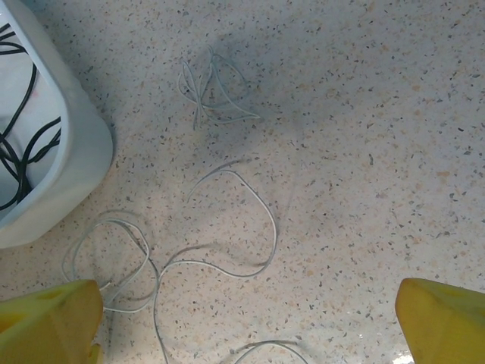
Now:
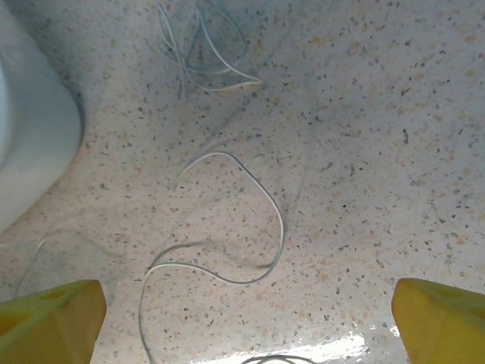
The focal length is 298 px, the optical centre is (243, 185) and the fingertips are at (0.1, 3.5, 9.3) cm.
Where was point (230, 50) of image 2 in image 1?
[236, 92]
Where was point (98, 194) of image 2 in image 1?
[123, 205]
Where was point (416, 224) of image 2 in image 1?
[381, 228]
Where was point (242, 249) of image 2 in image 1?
[243, 250]
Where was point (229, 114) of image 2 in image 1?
[233, 141]
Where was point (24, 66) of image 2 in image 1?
[77, 103]
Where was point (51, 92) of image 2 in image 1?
[94, 122]
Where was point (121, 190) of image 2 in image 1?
[143, 202]
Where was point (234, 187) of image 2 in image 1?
[237, 199]
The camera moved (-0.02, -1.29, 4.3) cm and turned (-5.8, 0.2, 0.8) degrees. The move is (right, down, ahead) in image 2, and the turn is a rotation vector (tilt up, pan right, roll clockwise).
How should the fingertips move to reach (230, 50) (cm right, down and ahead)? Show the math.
In image 1: (236, 92)
Lens distortion: small
With the camera's turn undone = (236, 92) rotated by (5.8, -0.2, -0.8) degrees = (233, 58)
Disparity in y = 58 - 50 = 8 px, too small to triangulate
Depth by eye ≈ 18.1 cm
Right of the camera = (x - centre x) × depth / focal length = (230 - 243) × 18.1 / 298 = -0.8 cm
Down from the camera = (y - centre y) × depth / focal length = (50 - 185) × 18.1 / 298 = -8.2 cm
From the fingertips = (right, down, depth) - fingertips = (-0.8, -8.2, 18.1) - (0.1, 3.5, 9.3) = (-0.9, -11.7, 8.8) cm
Would the fingertips close on that exact spot? no
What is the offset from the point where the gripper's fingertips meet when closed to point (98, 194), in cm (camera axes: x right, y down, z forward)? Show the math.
In image 1: (123, 205)
Lens distortion: small
With the camera's turn undone = (123, 205) rotated by (5.8, -0.2, -0.8) degrees = (122, 176)
Disparity in x = 122 - 98 = 24 px
Pixels from centre = 122 - 243 = -121 px
Depth = (focal length × move right - pixels from centre × move ahead) / disparity = (298 × (-0.02) - (-121) × 4.3) / 24 = (-5.96 - (-520.3)) / 24 = 514.34 / 24 = 21.4 cm
Right of the camera = (x - centre x) × depth / focal length = (98 - 243) × 21.4 / 298 = -10.4 cm
Down from the camera = (y - centre y) × depth / focal length = (194 - 185) × 21.4 / 298 = 0.6 cm
From the fingertips = (right, down, depth) - fingertips = (-10.4, 0.6, 21.4) - (0.1, 3.5, 9.3) = (-10.5, -2.9, 12.1) cm
Would the fingertips close on that exact spot? no
